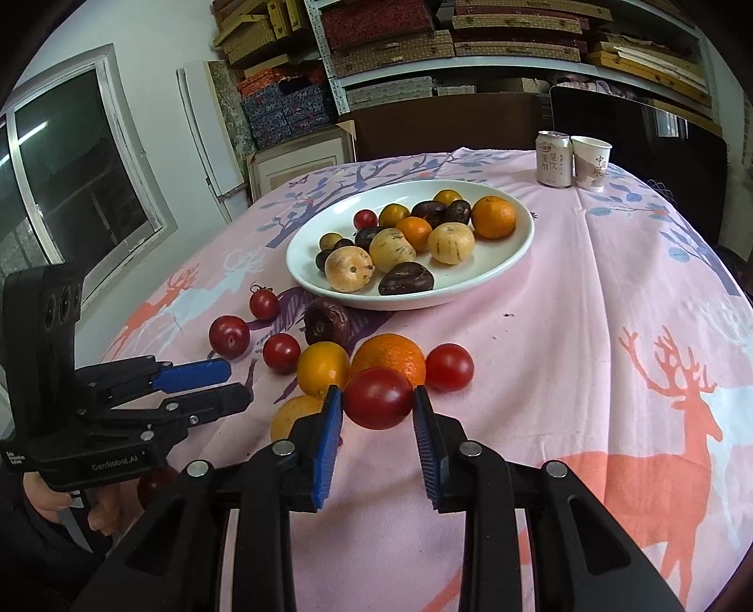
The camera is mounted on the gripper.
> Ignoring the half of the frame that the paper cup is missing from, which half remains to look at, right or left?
right
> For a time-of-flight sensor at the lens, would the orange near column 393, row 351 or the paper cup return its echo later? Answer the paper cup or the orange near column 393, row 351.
the paper cup
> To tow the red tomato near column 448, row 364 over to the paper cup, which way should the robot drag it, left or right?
right
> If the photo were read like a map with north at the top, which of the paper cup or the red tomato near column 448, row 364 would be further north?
the paper cup
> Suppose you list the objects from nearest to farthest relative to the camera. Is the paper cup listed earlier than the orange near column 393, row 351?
no
